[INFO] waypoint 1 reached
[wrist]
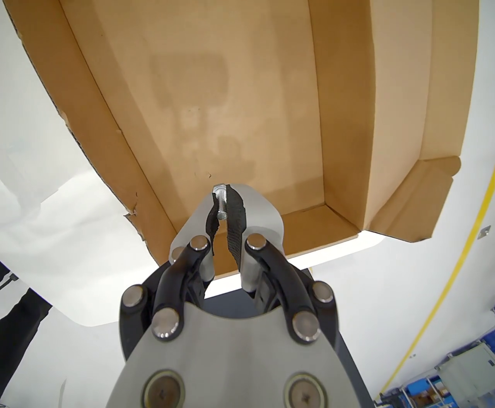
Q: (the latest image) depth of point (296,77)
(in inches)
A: 7.0 inches
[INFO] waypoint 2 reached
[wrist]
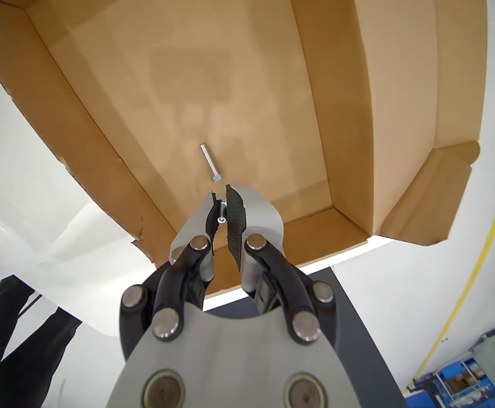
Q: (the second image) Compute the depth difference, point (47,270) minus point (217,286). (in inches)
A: 2.2 inches
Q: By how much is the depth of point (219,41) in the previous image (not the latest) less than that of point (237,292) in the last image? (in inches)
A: 6.1 inches
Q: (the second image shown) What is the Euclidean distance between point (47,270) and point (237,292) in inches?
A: 11.6 inches
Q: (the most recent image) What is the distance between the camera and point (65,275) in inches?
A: 10.9 inches
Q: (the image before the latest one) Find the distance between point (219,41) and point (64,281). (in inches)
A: 15.5 inches
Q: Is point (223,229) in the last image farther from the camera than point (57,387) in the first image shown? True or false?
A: False
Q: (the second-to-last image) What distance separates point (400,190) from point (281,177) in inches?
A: 6.3 inches
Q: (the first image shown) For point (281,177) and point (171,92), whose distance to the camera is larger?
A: Point (281,177)
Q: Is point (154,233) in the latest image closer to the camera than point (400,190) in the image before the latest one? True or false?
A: True
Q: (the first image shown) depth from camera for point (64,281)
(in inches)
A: 11.1 inches
